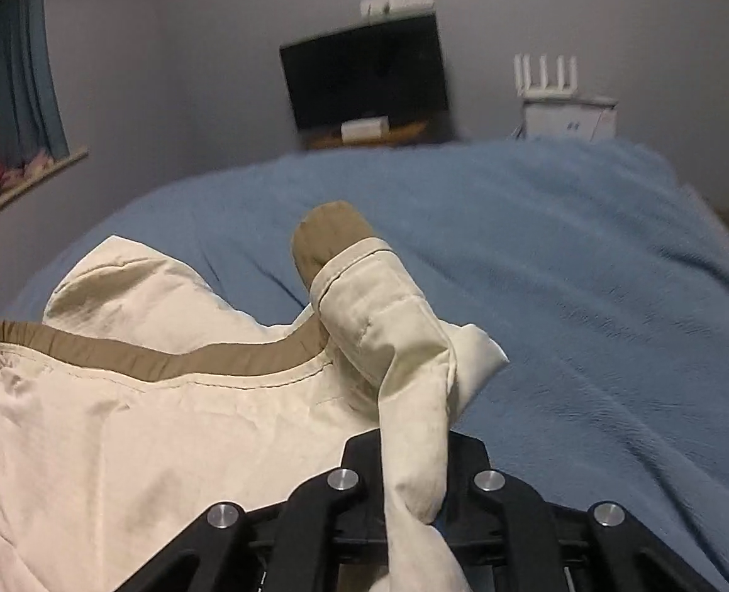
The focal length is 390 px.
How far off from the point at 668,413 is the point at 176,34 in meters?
2.688

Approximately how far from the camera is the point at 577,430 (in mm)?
241

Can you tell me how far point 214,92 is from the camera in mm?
1903

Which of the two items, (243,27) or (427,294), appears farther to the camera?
(243,27)

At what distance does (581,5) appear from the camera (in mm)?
1085

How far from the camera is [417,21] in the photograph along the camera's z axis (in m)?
1.306

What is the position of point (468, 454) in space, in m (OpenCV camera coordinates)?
(0.024, 0.038, 0.084)

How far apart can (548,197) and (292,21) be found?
5.713 ft

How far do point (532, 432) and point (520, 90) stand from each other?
158.9 centimetres

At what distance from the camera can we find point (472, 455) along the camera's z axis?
0.083 meters

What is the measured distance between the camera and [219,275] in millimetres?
585

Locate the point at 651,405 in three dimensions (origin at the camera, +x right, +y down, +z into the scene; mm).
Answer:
(220, 85, 232)

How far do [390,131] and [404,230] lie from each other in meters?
1.104

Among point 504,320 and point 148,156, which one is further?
point 148,156

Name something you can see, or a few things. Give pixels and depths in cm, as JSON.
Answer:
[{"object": "blue blanket", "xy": [607, 289], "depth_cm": 34.3}, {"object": "dark screen", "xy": [368, 75], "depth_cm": 149.3}]

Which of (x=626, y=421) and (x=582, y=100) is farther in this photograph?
(x=582, y=100)

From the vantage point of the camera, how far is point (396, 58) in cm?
142.1

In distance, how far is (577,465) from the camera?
0.221 metres
